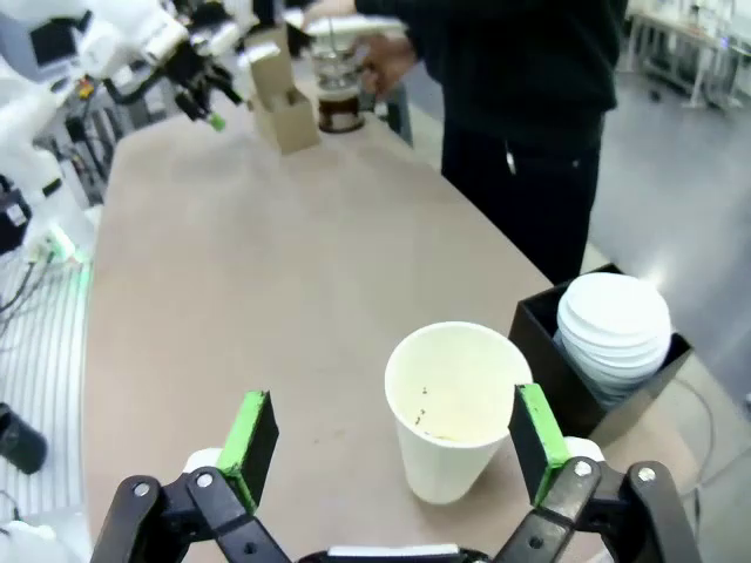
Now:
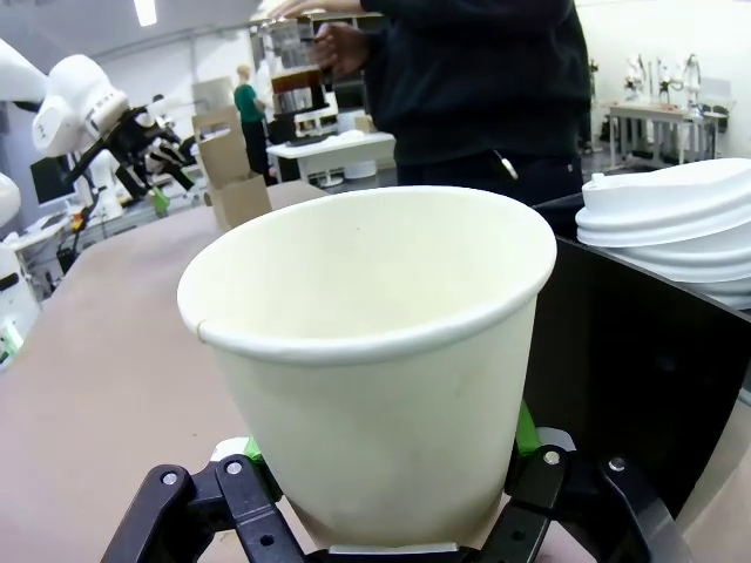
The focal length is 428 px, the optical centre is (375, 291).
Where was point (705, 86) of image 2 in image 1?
[737, 22]
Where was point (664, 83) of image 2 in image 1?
[696, 7]
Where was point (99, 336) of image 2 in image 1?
[178, 259]
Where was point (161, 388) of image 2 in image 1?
[259, 320]
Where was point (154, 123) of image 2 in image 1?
[210, 53]
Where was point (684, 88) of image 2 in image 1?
[715, 17]
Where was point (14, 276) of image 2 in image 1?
[58, 181]
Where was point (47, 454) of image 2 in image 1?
[174, 380]
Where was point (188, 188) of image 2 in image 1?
[237, 102]
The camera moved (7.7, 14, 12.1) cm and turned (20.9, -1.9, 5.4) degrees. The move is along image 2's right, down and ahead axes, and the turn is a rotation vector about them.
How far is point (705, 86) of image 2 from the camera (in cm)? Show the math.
Same point in image 1: (737, 22)
Lens distortion: too large to triangulate
Depth by eye ≈ 350.0 cm
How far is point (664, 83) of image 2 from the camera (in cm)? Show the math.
Same point in image 1: (696, 7)
Lens distortion: too large to triangulate
Depth by eye ≈ 342.4 cm
